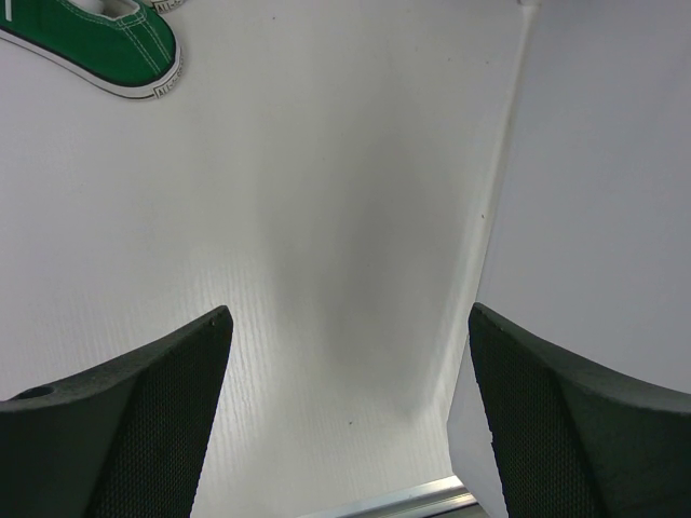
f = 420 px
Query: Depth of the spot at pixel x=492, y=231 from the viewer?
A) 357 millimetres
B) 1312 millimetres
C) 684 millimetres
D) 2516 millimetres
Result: A)
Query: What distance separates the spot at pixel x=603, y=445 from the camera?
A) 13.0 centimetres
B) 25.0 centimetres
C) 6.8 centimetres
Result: C)
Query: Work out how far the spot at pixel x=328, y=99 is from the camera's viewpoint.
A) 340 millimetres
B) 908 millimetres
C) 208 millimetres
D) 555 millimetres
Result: A)
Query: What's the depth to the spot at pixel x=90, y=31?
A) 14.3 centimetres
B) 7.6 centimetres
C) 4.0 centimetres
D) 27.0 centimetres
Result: D)
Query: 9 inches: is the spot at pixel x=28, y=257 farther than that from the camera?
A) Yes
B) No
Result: A)
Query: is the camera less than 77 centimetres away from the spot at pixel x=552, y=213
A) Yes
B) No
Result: A)
